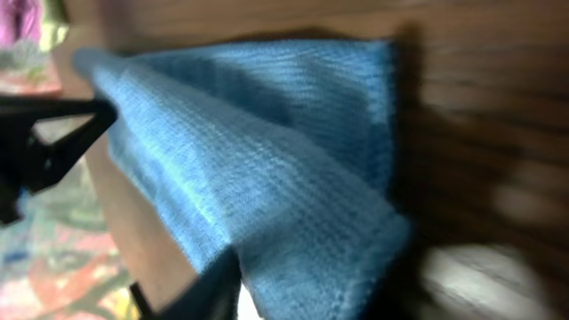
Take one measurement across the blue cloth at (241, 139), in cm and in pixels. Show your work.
Real span ≈ 7.9 cm
Edges: (237, 44), (248, 288)
Apparent span = √((248 - 237)² + (288 - 44)²) = 244 px
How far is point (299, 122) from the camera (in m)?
0.08
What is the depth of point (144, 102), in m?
0.12
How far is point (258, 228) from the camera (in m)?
0.08
